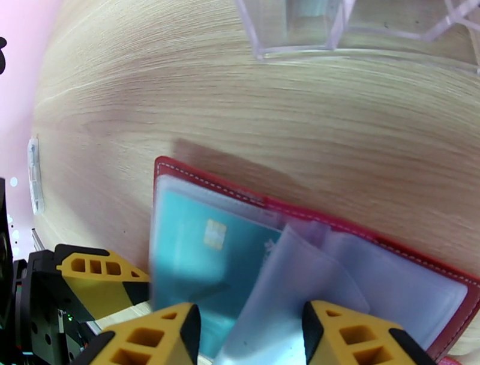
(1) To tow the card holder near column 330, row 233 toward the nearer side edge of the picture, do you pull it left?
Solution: No.
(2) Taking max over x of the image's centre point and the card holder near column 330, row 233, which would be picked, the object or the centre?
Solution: The object.
